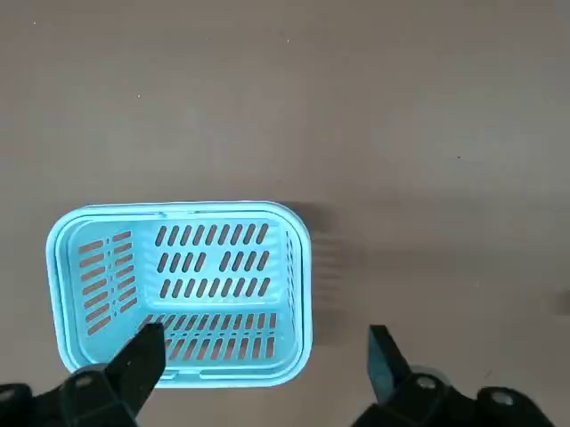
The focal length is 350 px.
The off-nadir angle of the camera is 7°.
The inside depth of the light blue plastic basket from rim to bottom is 17.9 centimetres.
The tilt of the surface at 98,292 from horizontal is 85°.
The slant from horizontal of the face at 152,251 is 5°.
